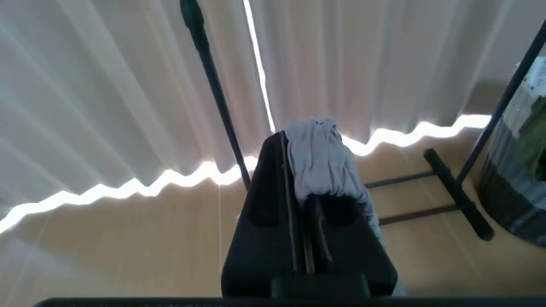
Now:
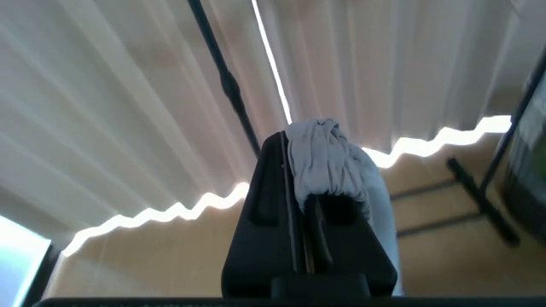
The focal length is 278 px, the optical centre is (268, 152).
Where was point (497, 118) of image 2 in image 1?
[476, 116]
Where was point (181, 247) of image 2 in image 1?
[134, 229]
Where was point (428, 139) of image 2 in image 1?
[407, 132]
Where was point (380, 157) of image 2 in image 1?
[358, 146]
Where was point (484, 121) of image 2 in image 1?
[462, 118]
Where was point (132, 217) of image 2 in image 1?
[81, 192]
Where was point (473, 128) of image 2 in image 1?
[451, 124]
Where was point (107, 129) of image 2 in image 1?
[51, 80]
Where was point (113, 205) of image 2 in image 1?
[58, 178]
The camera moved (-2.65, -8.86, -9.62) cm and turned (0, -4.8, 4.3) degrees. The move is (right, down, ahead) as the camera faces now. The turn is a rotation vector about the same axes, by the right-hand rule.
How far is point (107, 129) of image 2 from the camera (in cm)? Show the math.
Match in image 1: (51, 80)
Lens distortion: small
Without the rotation = (51, 80) rotated by (0, 4.8, -4.3) degrees = (82, 99)
Disparity in y = 99 − 129 = -30 px
Pixels from centre = 99 − 152 = -53 px
Depth = (focal length × move down − pixels from centre × move ahead) ÷ disparity = (278 × (-8.86) − (-53) × (-9.62)) ÷ (-30) = (-2463.08 − 509.86) ÷ (-30) = -2972.94 ÷ (-30) = 99.1 cm
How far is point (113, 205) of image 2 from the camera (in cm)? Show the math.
Match in image 1: (58, 178)
Lens distortion: small
Without the rotation = (58, 178) rotated by (0, 4.8, -4.3) degrees = (95, 190)
Disparity in x = 95 − 113 = -18 px
Pixels from centre = 95 − 268 = -173 px
Depth = (focal length × move right − pixels from centre × move ahead) ÷ disparity = (278 × (-2.65) − (-173) × (-9.62)) ÷ (-18) = (-736.7 − 1664.26) ÷ (-18) = -2400.96 ÷ (-18) = 133.4 cm
